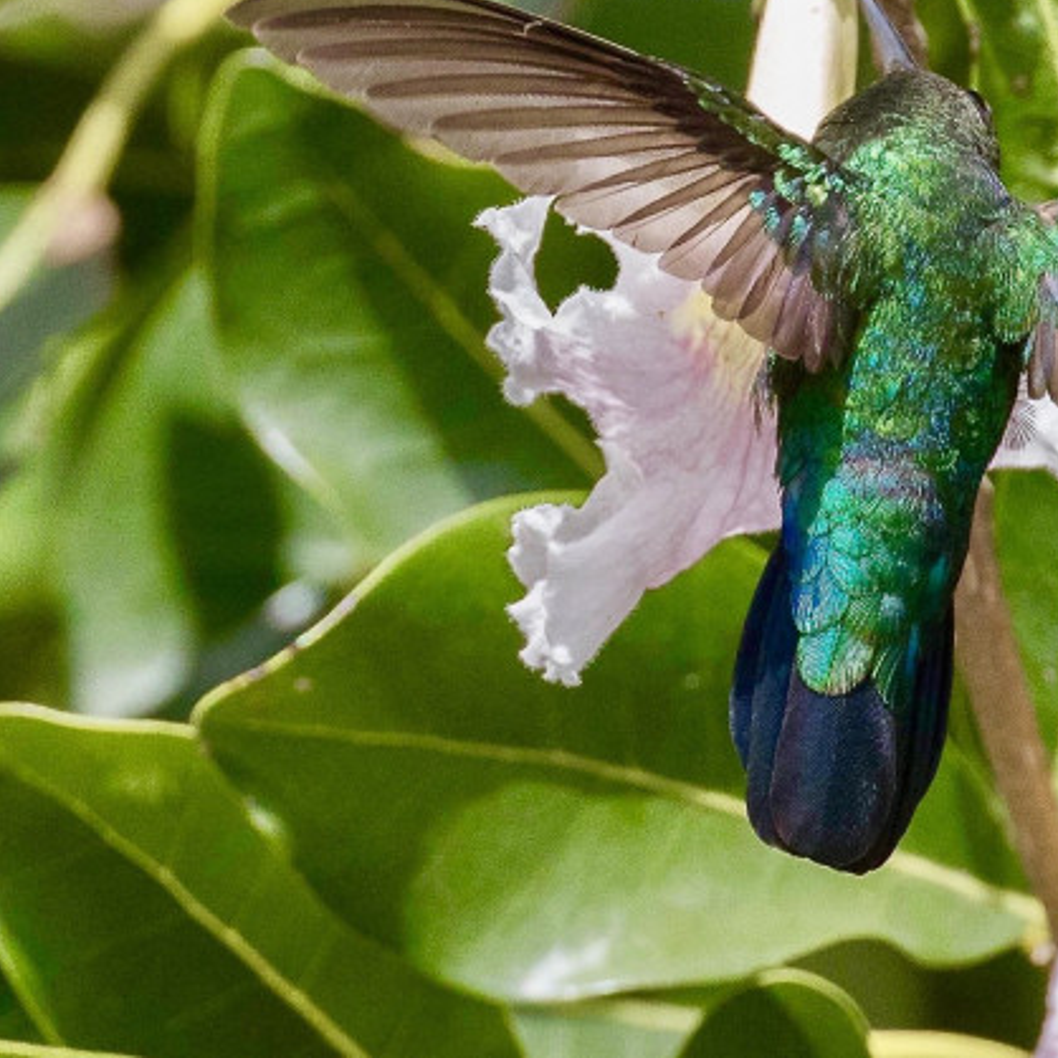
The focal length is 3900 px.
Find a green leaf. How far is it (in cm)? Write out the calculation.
Pixel: (570, 793)
Opposite edges: (206, 702), (1026, 922)
Size in pixels = √((1026 - 206)² + (922 - 702)²) = 849 px
Physical size ≈ 7.4 cm
Depth = focal length × physical size / size in pixels = 3900 × 7.4 / 849 = 34.0 cm
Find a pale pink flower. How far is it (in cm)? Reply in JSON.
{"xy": [674, 332], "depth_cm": 30.8}
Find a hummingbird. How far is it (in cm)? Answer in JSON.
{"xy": [940, 307], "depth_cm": 30.8}
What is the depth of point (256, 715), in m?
0.33
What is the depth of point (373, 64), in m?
0.27
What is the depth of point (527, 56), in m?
0.27
